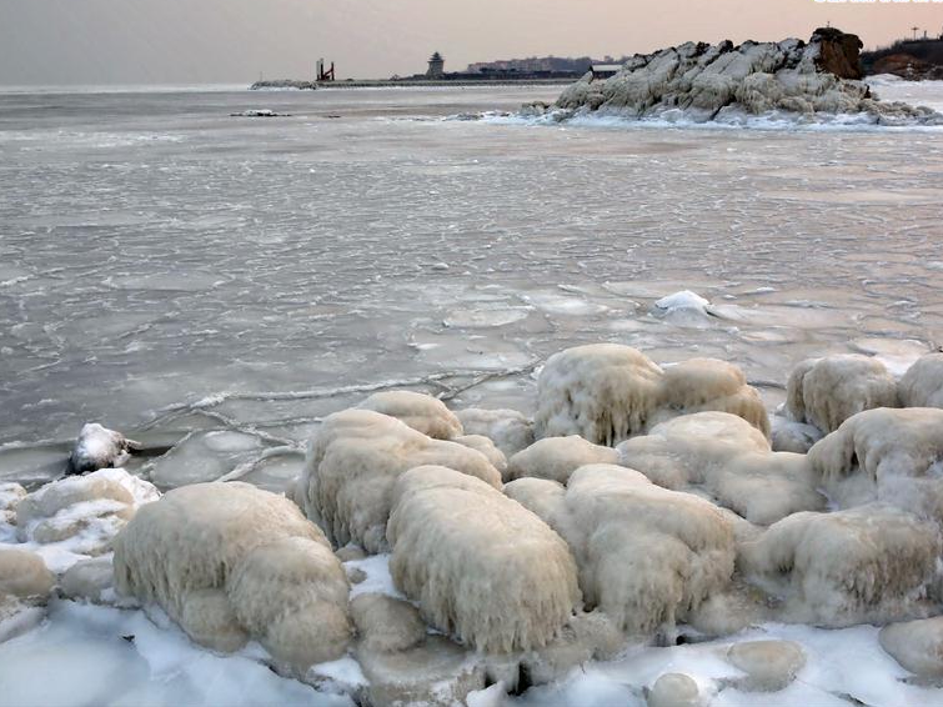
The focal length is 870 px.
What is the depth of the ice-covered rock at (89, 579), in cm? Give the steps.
Endpoints: (58, 580), (112, 580)
Physical span ≈ 15.8 cm
Apparent span = 112 - 58 = 54 px
Distance from the camera = focal length × physical span / apparent span = 870 × 15.8 / 54 = 254.6 cm
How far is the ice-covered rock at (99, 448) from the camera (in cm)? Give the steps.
Endpoints: (73, 445), (141, 445)
Physical span ≈ 28.4 cm
Apparent span = 141 - 73 = 68 px
Distance from the camera = focal length × physical span / apparent span = 870 × 28.4 / 68 = 363.4 cm
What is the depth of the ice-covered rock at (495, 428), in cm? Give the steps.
Endpoints: (457, 410), (525, 448)
Physical span ≈ 32.8 cm
Apparent span = √((525 - 457)² + (448 - 410)²) = 78 px
Distance from the camera = focal length × physical span / apparent span = 870 × 32.8 / 78 = 365.8 cm
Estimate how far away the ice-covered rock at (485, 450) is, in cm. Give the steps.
Endpoints: (454, 437), (506, 474)
Physical span ≈ 23.2 cm
Apparent span = √((506 - 454)² + (474 - 437)²) = 64 px
Distance from the camera = focal length × physical span / apparent span = 870 × 23.2 / 64 = 315.4 cm
